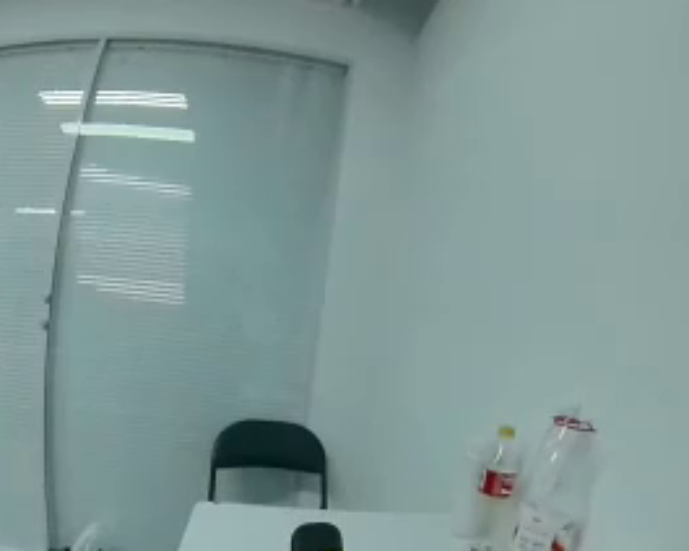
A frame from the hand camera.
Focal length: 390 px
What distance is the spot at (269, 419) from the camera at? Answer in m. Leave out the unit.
1.535
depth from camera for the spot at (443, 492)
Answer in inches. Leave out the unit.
34.3
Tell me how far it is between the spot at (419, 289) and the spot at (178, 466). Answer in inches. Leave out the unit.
47.4
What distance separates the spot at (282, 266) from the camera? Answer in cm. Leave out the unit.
166.5
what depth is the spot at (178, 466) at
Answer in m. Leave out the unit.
1.417
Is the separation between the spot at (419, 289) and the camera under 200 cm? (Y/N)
Y
